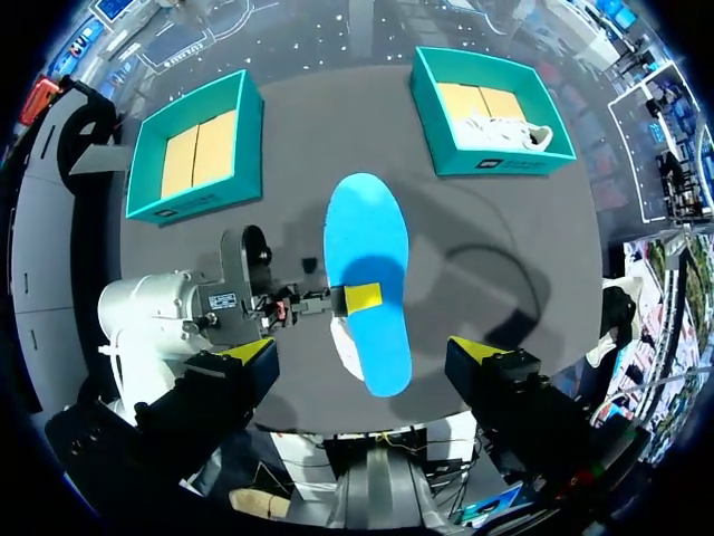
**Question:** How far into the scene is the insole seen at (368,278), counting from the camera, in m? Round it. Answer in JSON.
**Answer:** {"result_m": 0.23}

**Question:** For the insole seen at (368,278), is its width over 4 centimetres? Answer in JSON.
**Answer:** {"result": true}

